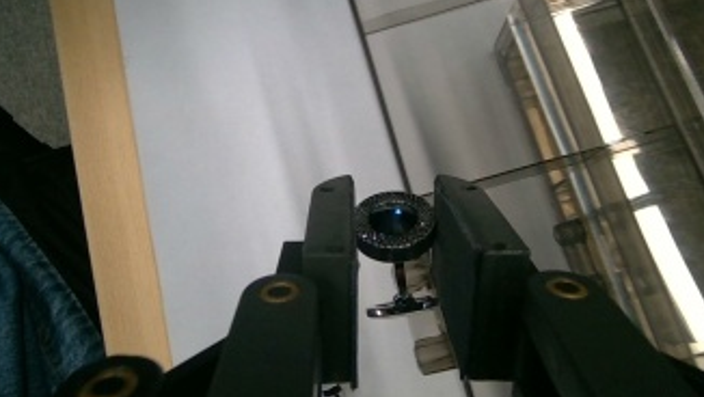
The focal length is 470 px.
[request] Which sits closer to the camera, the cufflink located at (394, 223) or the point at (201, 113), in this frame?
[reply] the cufflink located at (394, 223)
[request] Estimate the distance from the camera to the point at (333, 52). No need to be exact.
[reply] 26 centimeters
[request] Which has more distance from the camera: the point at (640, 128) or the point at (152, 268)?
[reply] the point at (152, 268)
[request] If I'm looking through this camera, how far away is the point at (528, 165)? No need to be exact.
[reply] 23 centimeters
